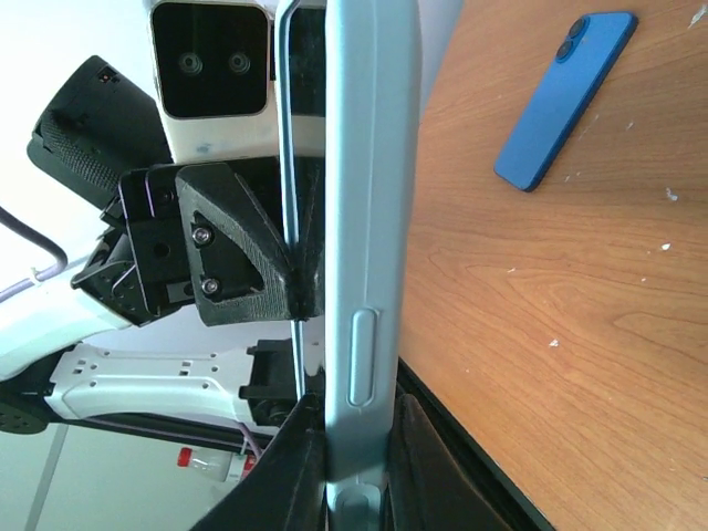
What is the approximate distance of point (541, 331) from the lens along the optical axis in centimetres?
30.8

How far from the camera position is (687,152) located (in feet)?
0.805

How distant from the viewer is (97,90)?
0.218 metres

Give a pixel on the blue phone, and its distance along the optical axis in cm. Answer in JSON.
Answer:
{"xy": [564, 99], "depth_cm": 35.0}

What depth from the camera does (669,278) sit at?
233mm

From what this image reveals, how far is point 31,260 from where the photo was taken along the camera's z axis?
643 mm

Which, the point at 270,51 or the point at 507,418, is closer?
the point at 270,51

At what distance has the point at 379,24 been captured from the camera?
1.98 inches

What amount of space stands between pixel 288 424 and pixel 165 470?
882mm

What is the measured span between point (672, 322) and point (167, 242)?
25.3 centimetres

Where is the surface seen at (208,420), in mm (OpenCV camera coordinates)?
(-258, 280, 766)

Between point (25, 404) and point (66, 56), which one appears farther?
point (66, 56)

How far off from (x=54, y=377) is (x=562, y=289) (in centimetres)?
45.2

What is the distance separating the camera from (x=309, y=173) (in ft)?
0.407

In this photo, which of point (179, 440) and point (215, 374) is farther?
point (179, 440)

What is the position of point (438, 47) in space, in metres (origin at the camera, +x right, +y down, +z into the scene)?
(0.144, -0.367, 0.730)

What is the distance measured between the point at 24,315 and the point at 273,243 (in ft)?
1.031

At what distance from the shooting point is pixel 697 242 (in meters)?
0.225
